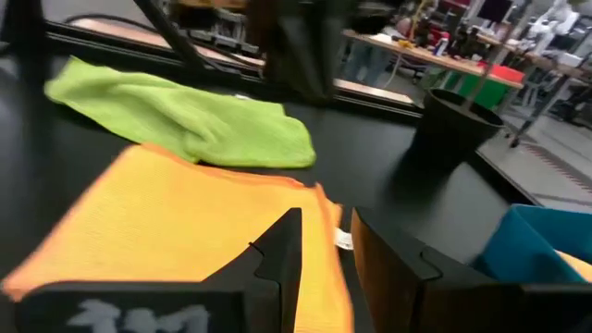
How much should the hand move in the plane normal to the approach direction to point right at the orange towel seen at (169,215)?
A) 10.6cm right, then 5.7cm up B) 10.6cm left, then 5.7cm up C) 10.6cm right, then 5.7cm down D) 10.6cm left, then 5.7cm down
D
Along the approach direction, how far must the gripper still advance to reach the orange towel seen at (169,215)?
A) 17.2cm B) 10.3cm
B
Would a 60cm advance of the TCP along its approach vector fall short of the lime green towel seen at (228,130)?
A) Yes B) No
B
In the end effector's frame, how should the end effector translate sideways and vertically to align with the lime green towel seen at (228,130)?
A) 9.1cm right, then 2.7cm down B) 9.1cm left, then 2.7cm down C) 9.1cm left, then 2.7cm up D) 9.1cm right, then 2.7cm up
B
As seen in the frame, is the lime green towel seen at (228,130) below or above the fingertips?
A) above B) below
A
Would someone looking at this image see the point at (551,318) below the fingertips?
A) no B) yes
B
